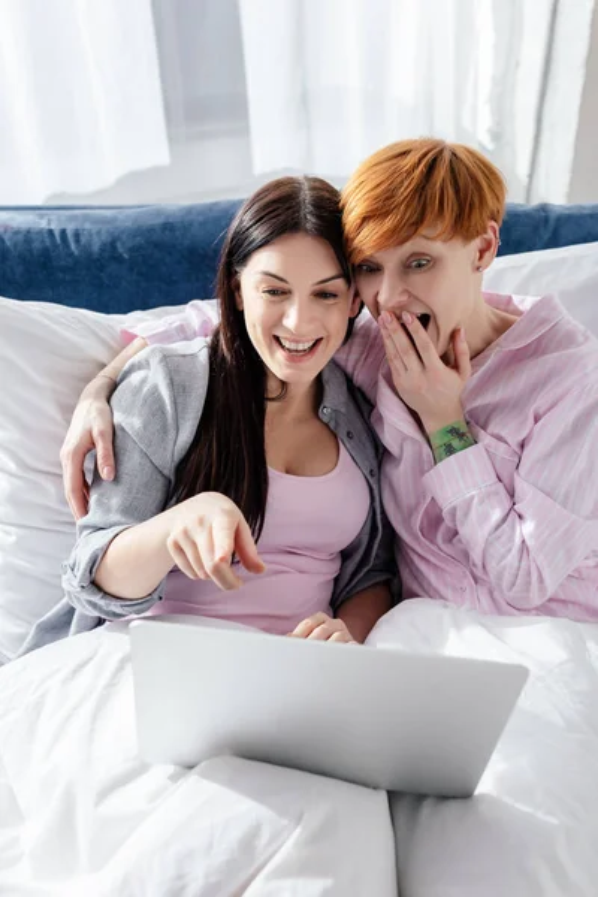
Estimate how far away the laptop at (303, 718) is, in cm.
78.0
